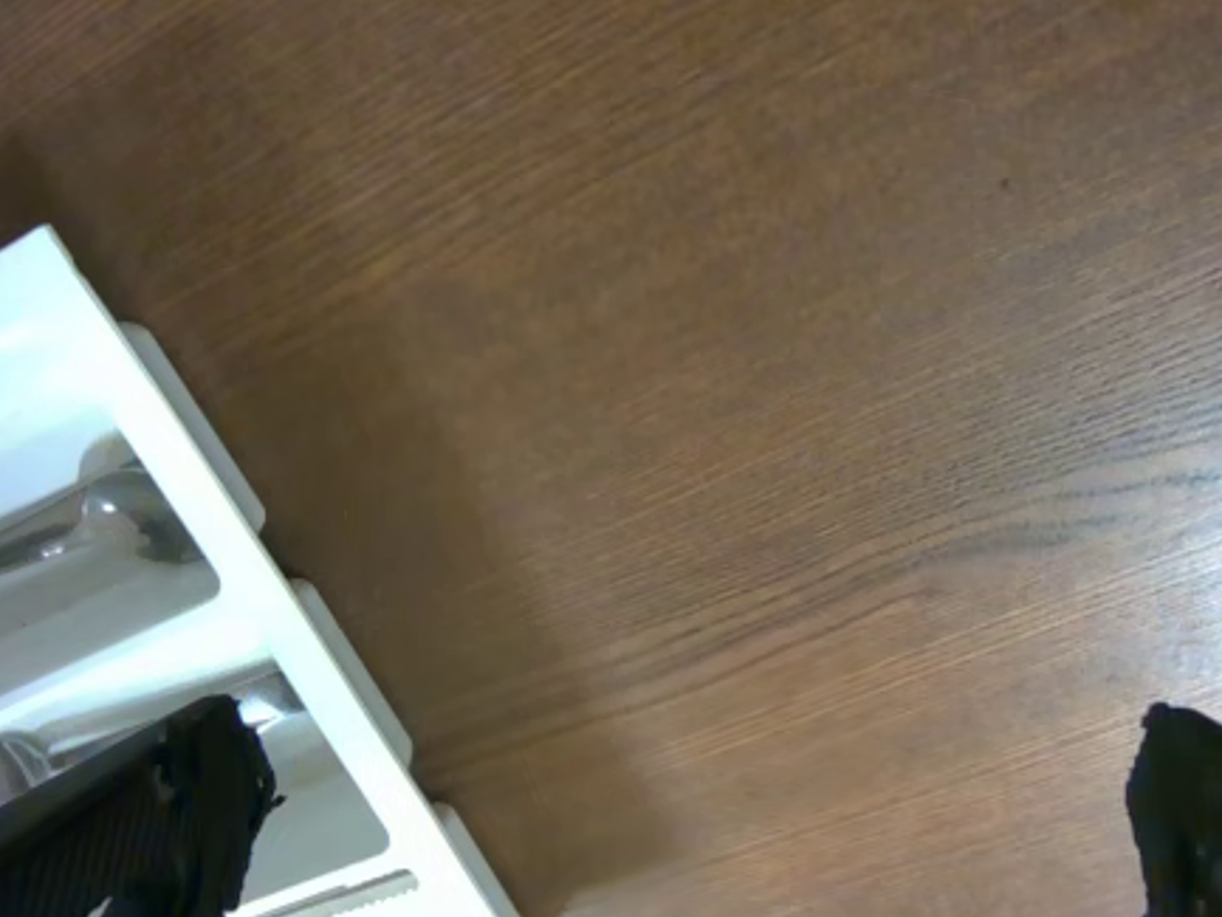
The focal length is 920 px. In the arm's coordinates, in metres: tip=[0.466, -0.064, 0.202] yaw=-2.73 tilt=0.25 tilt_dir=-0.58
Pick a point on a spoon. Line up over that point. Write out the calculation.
Spoon: pixel (114, 514)
Going straight down, the gripper lands at: (784, 378)
Gap right in the picture ≈ -0.250 m
Gap up in the picture ≈ -0.060 m
Picture right, in the arm's axes = (cos(yaw), sin(yaw)) = (cos(-2.73), sin(-2.73)) = (-0.916, -0.400)
Picture up, in the arm's axes = (-sin(yaw), cos(yaw)) = (0.400, -0.916)
Move = gap right × picture right + gap up × picture up = -0.250 × (-0.916, -0.400) + (-0.060) × (0.400, -0.916) = (0.205, 0.155) m
New position = tip + move = (0.466, -0.064) + (0.205, 0.155) = (0.671, 0.091) m
Distance to move = √(0.205² + 0.155²) = 0.257 m
Already lined up (within 0.02 m)? 0.257 ≥ 0.02, so no
